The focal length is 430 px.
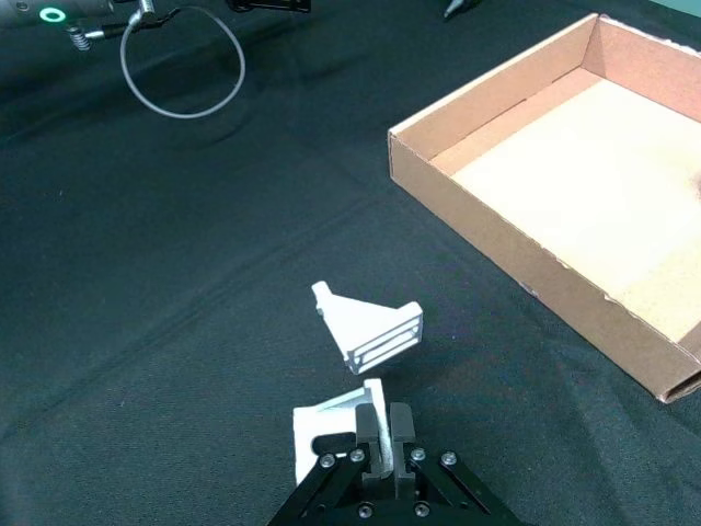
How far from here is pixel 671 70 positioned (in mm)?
298

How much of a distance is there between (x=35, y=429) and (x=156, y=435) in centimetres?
6.6

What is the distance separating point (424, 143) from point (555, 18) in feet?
0.772

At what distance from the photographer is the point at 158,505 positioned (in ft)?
0.640

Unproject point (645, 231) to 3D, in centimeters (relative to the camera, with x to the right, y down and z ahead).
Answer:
(17.4, -1.9, 25.1)

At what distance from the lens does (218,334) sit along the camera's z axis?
242mm

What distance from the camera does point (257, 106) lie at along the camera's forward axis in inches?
14.15

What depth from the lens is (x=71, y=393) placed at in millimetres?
230

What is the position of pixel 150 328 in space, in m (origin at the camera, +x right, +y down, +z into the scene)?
(-0.115, 0.037, 0.249)

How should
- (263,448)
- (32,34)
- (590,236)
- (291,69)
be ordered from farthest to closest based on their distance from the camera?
(32,34) > (291,69) > (590,236) > (263,448)

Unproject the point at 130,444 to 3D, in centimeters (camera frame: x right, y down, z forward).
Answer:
(-10.8, 8.9, 21.2)

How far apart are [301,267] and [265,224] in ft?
0.149

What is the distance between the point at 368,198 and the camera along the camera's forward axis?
0.950 ft

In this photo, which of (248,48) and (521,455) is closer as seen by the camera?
(521,455)

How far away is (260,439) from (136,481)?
0.060 metres

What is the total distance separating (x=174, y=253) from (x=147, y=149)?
11.5 centimetres

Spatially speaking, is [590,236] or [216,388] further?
[590,236]

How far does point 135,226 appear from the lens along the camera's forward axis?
29.5 centimetres

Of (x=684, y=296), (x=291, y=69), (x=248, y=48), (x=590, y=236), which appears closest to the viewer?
(x=684, y=296)

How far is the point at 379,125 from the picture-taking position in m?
0.332

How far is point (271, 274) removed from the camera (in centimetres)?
26.2

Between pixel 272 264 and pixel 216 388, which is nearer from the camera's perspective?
pixel 216 388

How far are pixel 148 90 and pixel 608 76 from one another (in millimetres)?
388
